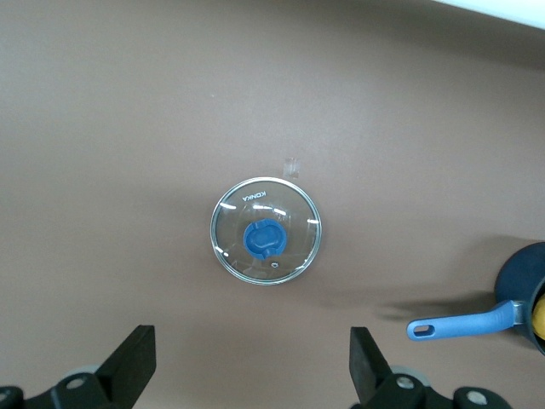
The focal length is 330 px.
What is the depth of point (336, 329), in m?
0.54
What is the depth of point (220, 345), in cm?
54.5
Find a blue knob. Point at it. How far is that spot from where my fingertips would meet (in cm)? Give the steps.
Where the fingertips would meet: pixel (254, 333), depth ≈ 16.4 cm
Blue knob: pixel (266, 236), depth ≈ 46.8 cm
Forward = object depth − fingertip depth = 46.8 − 16.4 = 30.4 cm
Right of the fingertips ≈ -0.2 cm
Down from the fingertips ≈ -2.2 cm
Straight-line distance = √(forward² + right² + down²) = √(30.4² + (-0.2)² + (-2.2)²) = 30.5 cm
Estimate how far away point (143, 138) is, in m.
0.50
